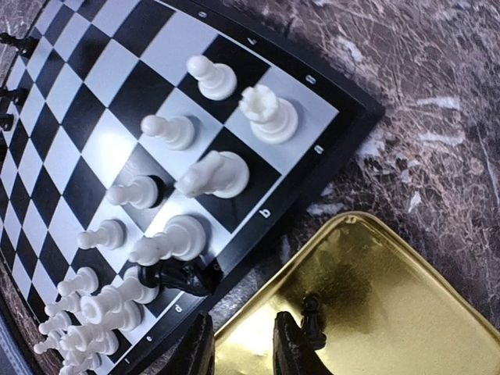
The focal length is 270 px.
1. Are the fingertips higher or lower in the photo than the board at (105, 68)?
Lower.
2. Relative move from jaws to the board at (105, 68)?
Left: 0.079 m, up: 0.093 m, forward: 0.083 m.
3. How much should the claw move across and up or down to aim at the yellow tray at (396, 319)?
Right: 0.071 m, down: 0.011 m.
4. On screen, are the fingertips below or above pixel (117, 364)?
Above.
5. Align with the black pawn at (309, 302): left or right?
Right.
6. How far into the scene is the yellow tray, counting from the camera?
Roughly 0.100 m.
